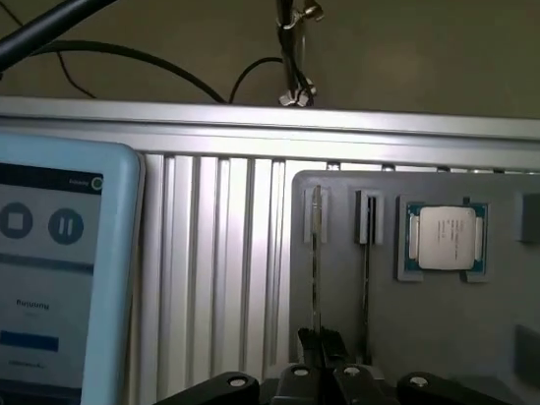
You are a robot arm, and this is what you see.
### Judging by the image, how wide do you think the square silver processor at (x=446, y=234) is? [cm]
Close to 4.8cm.

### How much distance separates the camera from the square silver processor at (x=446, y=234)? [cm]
I'd estimate 25.8cm.

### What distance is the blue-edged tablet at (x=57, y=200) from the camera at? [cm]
That's 24.9cm.

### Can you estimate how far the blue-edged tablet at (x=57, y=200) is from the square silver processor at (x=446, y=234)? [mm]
Roughly 256mm.

